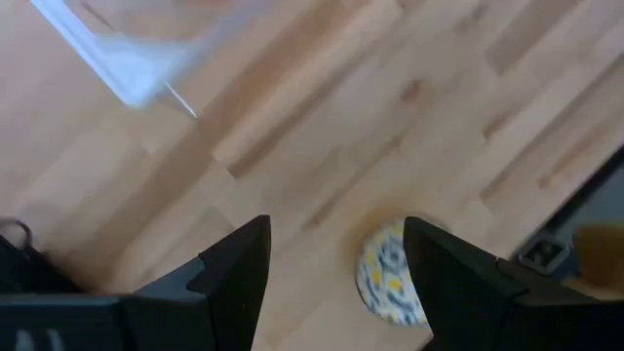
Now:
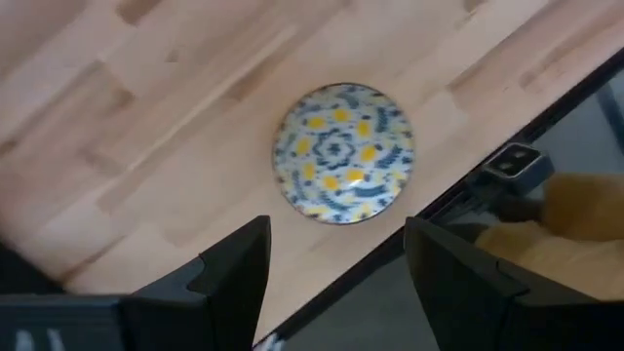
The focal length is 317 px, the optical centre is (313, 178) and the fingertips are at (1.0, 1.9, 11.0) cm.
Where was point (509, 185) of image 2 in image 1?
[545, 276]
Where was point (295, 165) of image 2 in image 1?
[367, 273]
